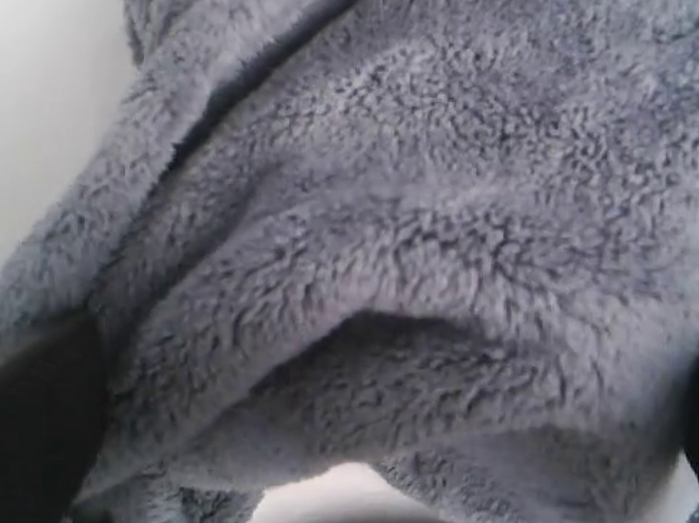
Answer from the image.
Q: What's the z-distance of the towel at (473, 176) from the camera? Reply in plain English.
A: The distance between the lens and the towel at (473, 176) is 10.8cm.
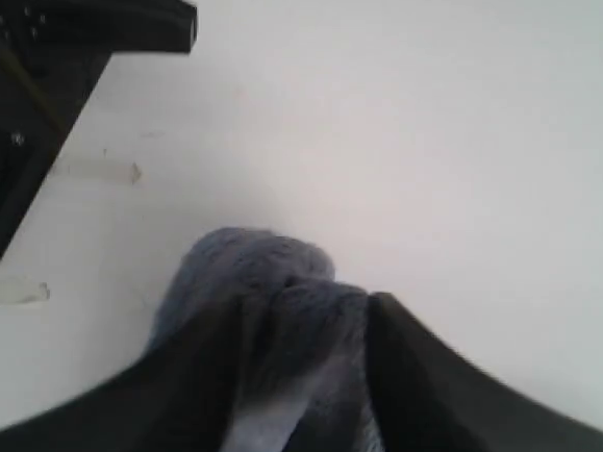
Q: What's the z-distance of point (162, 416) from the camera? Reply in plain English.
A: The distance between the lens and point (162, 416) is 6.5cm.
